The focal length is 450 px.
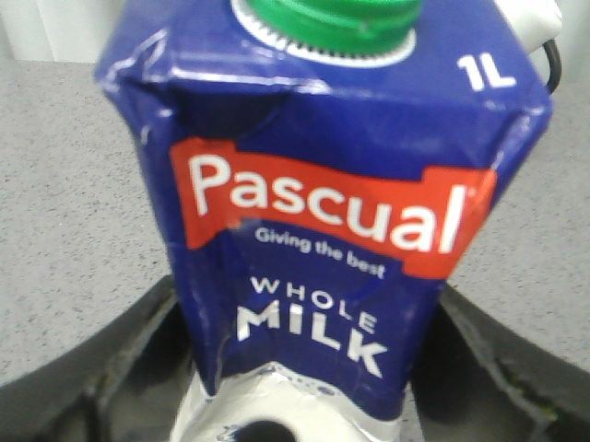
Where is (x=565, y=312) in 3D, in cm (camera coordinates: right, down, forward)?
(16.3, 6.8, 27.6)

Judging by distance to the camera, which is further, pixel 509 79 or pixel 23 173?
pixel 23 173

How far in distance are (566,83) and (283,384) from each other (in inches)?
22.35

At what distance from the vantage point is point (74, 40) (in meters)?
0.512

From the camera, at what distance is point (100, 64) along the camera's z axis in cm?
6.1

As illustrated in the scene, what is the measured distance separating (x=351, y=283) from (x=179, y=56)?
0.048 metres

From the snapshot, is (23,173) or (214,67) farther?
(23,173)

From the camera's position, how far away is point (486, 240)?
0.322m

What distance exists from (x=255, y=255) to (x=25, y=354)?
0.218 metres

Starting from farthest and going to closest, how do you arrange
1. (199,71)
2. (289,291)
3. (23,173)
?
1. (23,173)
2. (289,291)
3. (199,71)

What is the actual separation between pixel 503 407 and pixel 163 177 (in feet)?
0.210

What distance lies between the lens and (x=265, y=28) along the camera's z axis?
2.55 inches

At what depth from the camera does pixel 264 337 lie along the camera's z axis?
99mm

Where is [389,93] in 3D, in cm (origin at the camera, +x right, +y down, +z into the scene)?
(1.3, -1.4, 6.1)

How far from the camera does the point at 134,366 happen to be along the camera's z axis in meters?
0.078

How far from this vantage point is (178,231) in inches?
2.98

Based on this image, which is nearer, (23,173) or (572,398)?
(572,398)

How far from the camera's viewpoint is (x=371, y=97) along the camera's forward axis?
6.0 centimetres

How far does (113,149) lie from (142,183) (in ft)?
0.189

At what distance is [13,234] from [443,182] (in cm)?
32.1

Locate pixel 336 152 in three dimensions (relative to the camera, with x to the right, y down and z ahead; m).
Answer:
(0.006, -0.007, 0.065)

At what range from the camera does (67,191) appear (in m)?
0.345

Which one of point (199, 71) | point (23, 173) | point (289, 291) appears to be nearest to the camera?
point (199, 71)
